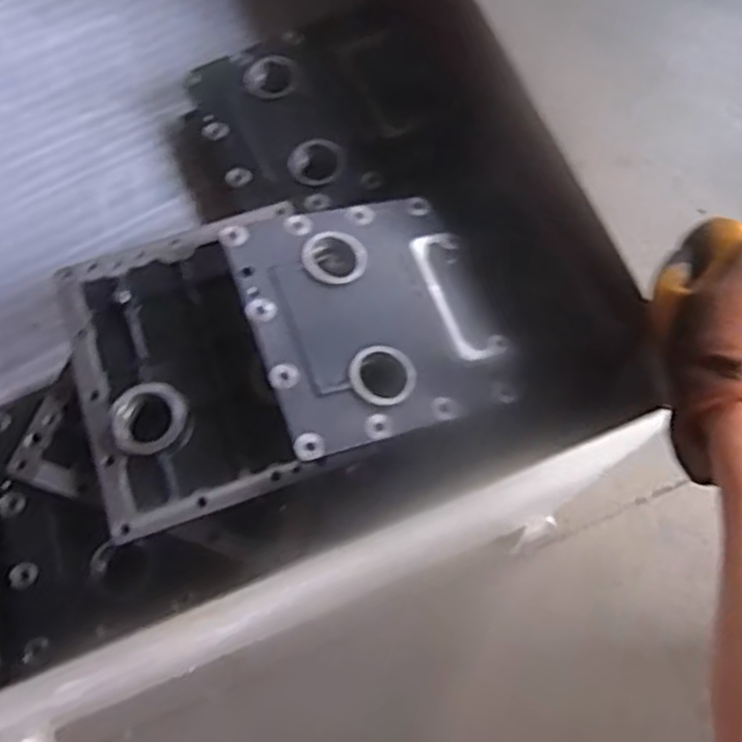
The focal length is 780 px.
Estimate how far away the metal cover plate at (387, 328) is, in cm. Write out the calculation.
Opposite edges: (273, 212), (357, 451)
Actual size ≈ 21.2 cm
Size in the image = √((357 - 273)² + (451 - 212)²) = 253 px
Distance = focal length · actual size / size in the image = 780 · 21.2 / 253 = 65.4 cm
